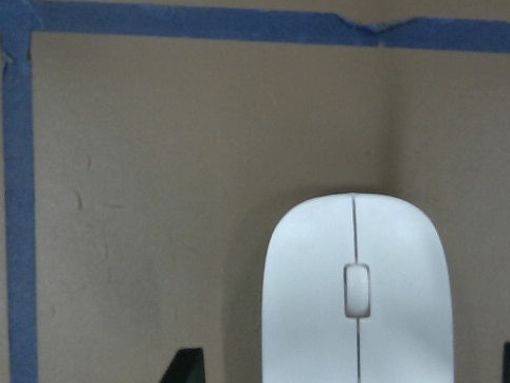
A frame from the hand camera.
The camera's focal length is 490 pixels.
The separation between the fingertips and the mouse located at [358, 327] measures 0.02 m.
